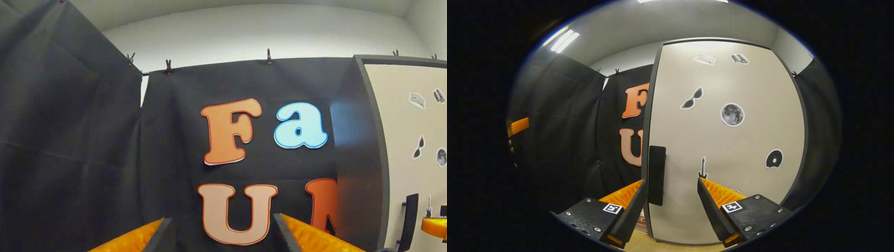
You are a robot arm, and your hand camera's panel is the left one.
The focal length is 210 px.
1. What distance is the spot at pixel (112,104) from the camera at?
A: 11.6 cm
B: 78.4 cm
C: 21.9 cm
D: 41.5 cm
B
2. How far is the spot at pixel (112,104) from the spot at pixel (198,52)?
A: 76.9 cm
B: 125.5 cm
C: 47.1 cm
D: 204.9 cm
B
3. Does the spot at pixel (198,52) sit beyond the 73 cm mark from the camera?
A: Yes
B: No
A
